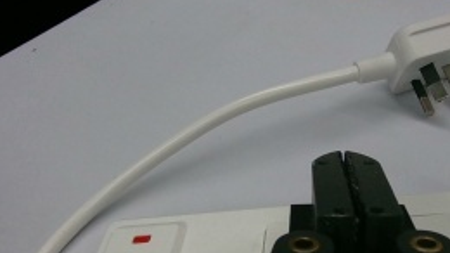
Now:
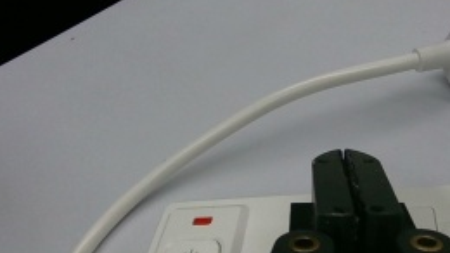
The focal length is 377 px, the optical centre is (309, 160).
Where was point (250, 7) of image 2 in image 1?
[210, 16]
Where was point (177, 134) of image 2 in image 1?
[132, 148]
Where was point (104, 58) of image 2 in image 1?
[65, 70]
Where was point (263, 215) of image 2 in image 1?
[202, 232]
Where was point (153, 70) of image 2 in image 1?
[112, 82]
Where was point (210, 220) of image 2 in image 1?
[148, 239]
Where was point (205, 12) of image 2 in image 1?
[166, 22]
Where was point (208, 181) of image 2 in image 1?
[160, 195]
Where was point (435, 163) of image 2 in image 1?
hidden
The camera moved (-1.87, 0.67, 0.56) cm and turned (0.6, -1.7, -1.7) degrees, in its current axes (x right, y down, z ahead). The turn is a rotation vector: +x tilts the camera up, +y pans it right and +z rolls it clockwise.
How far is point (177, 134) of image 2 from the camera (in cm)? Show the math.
In image 1: (132, 148)
Lens distortion: small
Without the rotation = (132, 148) rotated by (-0.6, 1.7, 1.7) degrees = (146, 147)
Shift in x = 146 - 177 = -31 px
Pixels from centre = 146 - 309 = -163 px
Depth = (focal length · move right - pixels from centre · move ahead) / shift = (377 · (-1.87) - (-163) · 0.56) / (-31) = (-704.99 - (-91.28)) / (-31) = -613.71 / (-31) = 19.8 cm
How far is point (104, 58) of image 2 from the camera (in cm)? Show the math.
In image 1: (65, 70)
Lens distortion: small
Without the rotation = (65, 70) rotated by (-0.6, 1.7, 1.7) degrees = (84, 69)
Shift in x = 84 - 104 = -20 px
Pixels from centre = 84 - 309 = -225 px
Depth = (focal length · move right - pixels from centre · move ahead) / shift = (377 · (-1.87) - (-225) · 0.56) / (-20) = (-704.99 - (-126)) / (-20) = -578.99 / (-20) = 28.9 cm
